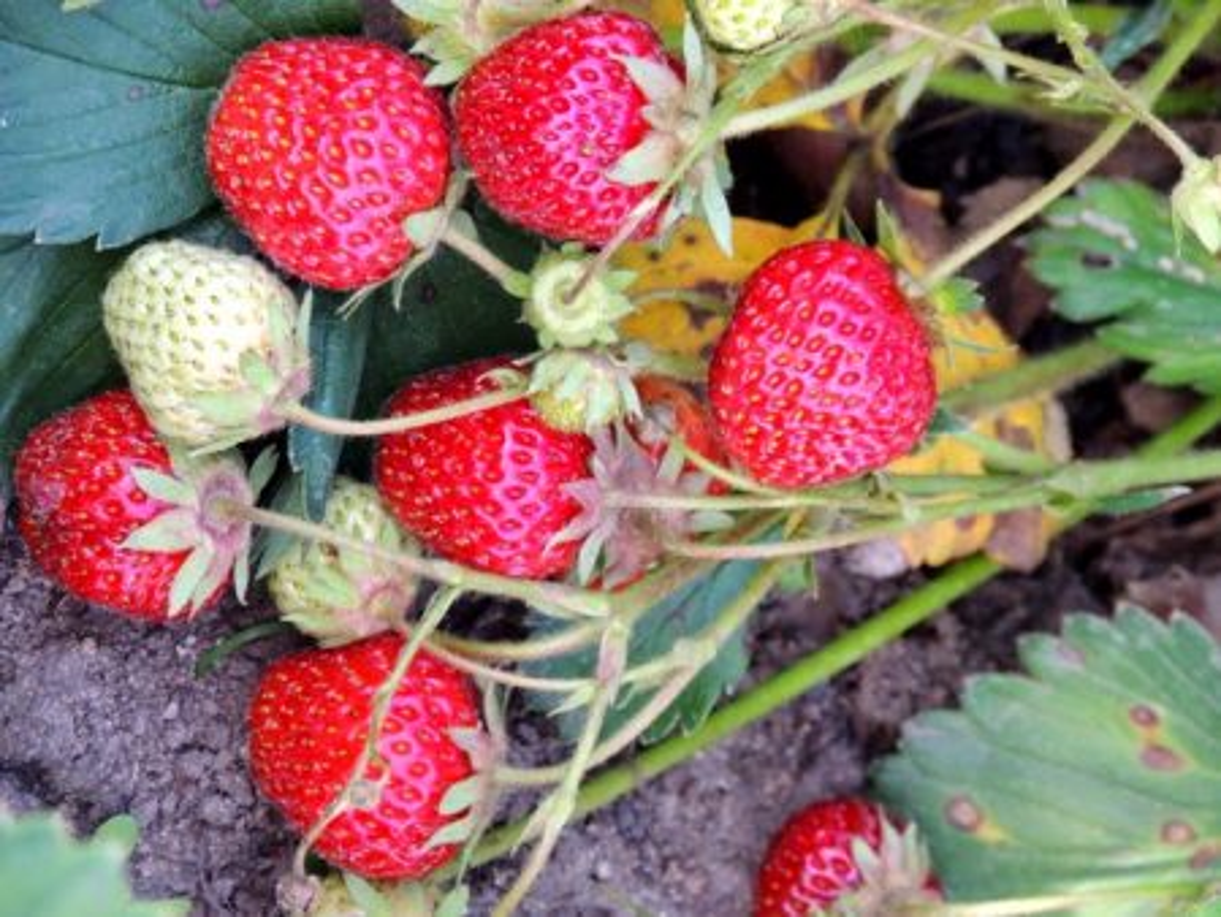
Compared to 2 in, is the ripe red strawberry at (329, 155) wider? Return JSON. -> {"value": false}
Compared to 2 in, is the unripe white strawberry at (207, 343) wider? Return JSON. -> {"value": false}
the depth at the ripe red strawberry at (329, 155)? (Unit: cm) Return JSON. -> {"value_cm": 34.8}
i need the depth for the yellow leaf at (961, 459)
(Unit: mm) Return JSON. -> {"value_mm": 448}
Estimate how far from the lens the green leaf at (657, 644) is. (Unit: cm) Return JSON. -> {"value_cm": 41.4}
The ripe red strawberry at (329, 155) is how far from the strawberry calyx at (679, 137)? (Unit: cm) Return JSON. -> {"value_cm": 4.0}
